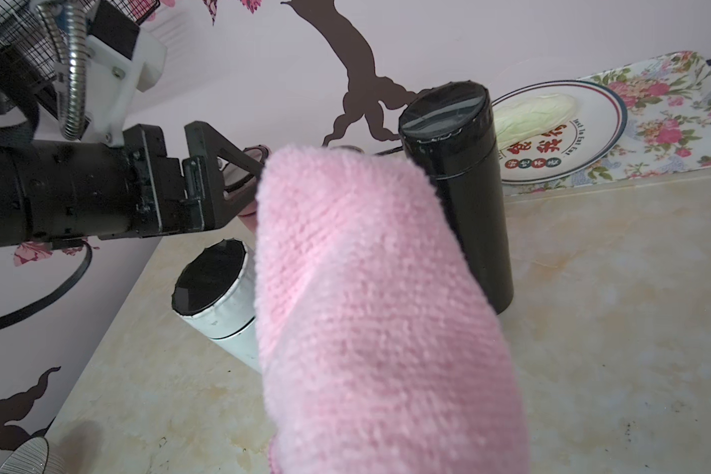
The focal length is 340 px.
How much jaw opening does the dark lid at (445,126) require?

6.1 centimetres.

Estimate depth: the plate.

44.6 centimetres.

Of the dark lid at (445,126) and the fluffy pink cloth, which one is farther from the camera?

The dark lid.

